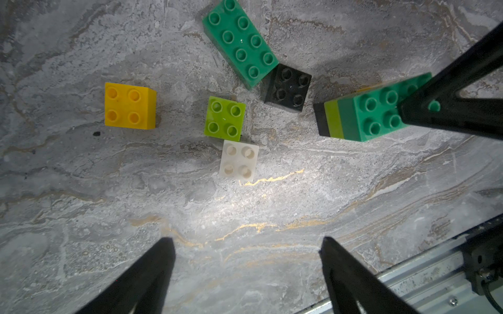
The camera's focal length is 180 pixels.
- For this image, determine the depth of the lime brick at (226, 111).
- about 15.1 centimeters
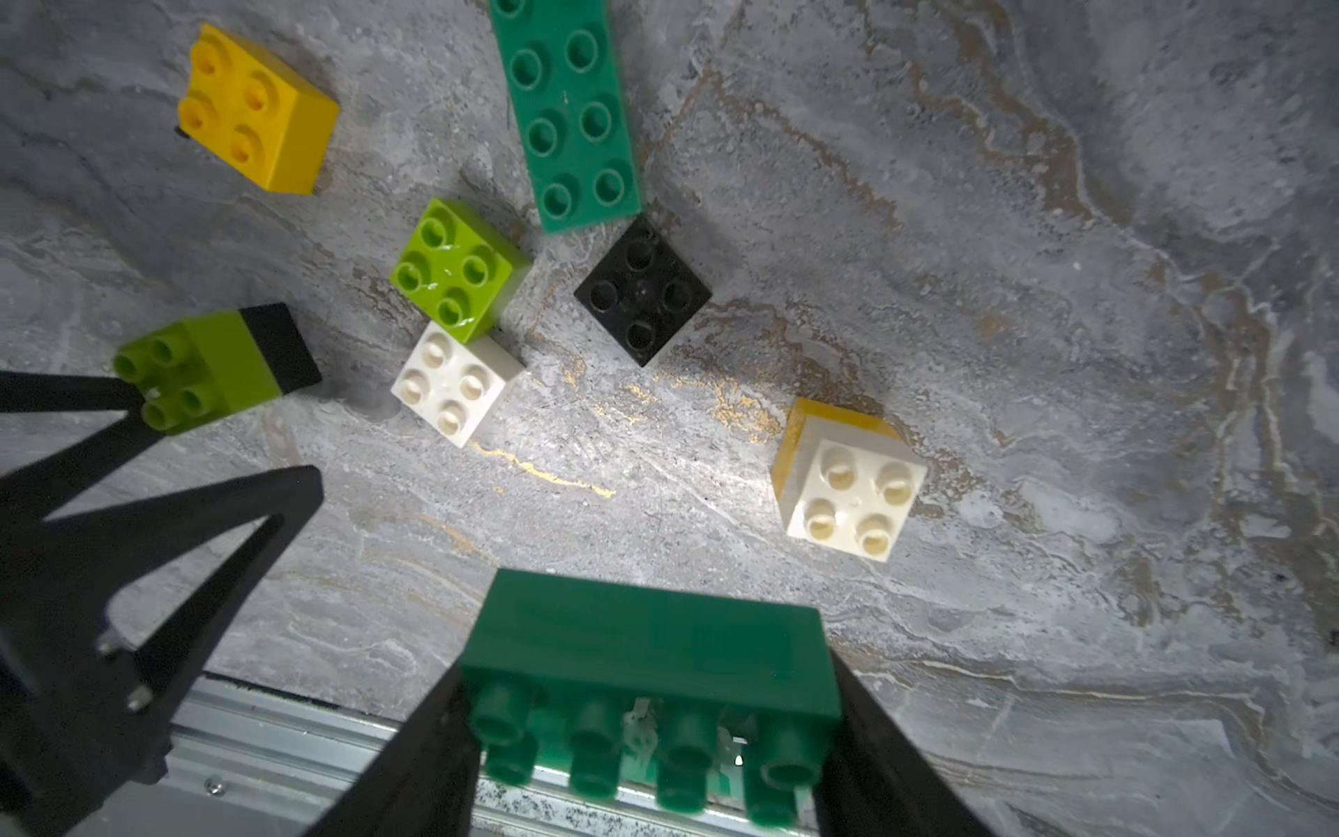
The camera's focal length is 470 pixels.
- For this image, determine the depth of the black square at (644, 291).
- about 14.6 centimeters
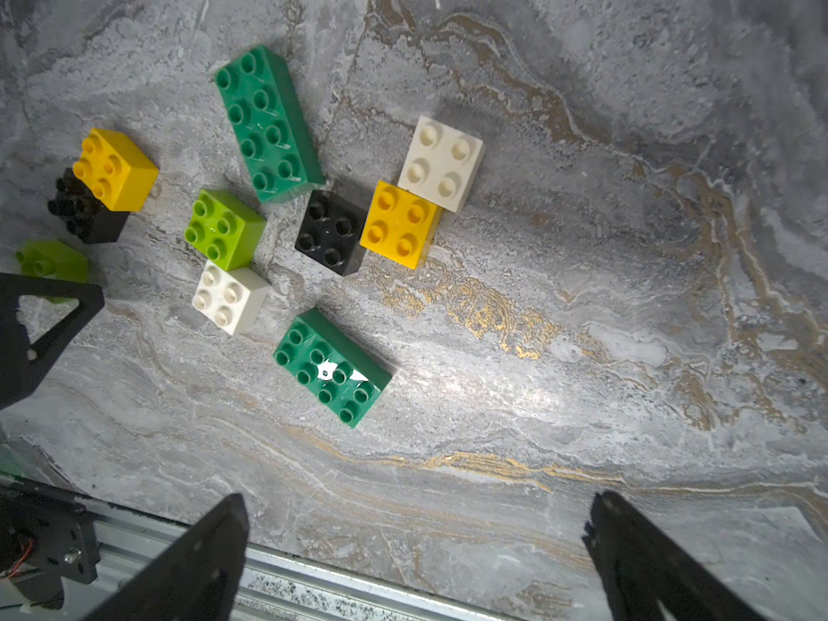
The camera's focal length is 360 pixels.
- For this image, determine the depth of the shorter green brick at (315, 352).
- about 20.4 centimeters
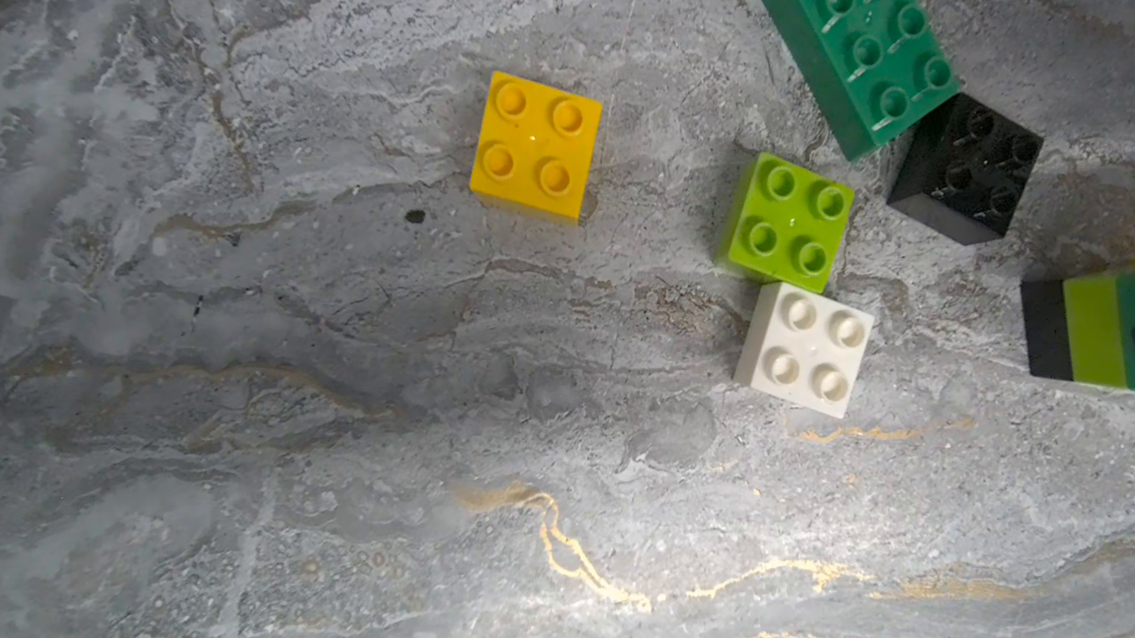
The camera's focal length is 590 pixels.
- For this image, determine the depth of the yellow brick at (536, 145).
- about 16.7 centimeters
